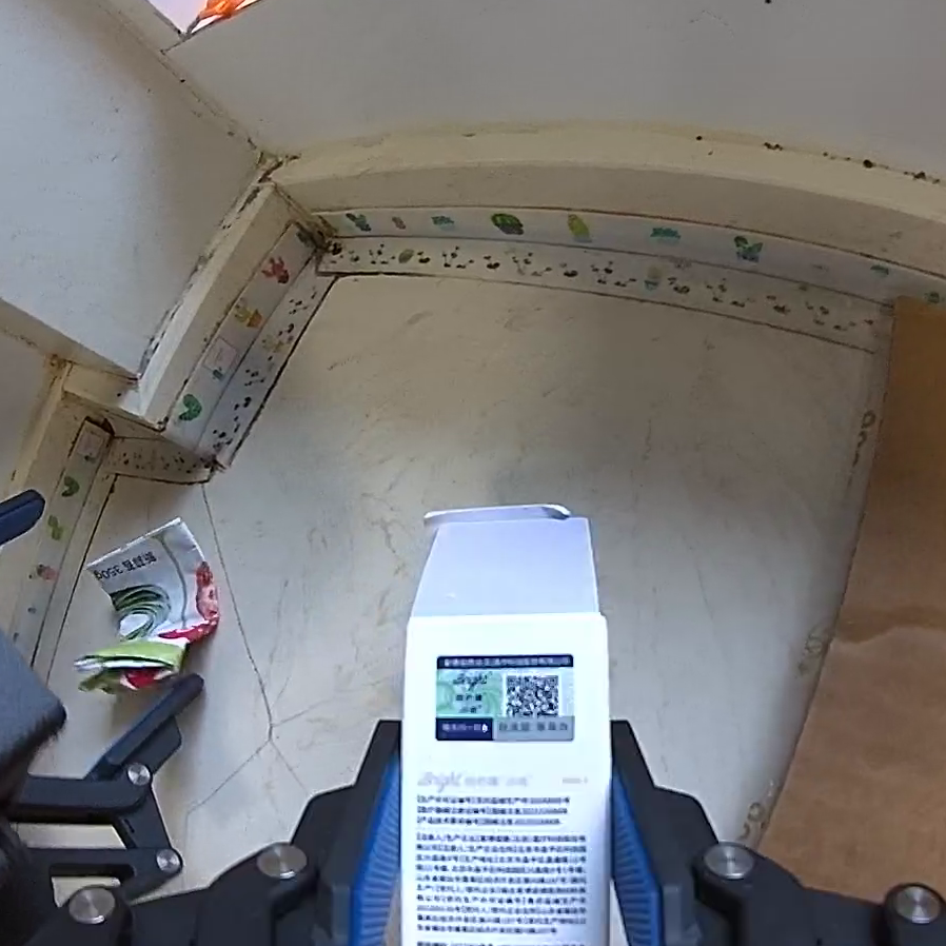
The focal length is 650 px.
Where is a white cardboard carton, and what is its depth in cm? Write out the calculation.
Pixel: (503, 793)
Edges: (400, 789), (611, 792)
Size in the image = sqrt((611 - 400)^2 + (792 - 789)^2) = 211 px
Actual size ≈ 3.3 cm
Distance from the camera = focal length * actual size / size in the image = 650 * 3.3 / 211 = 10.2 cm
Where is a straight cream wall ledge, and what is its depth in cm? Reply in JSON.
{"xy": [605, 161], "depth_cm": 14.7}
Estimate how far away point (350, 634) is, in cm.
18.8
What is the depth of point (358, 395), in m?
0.208
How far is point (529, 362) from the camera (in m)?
0.185
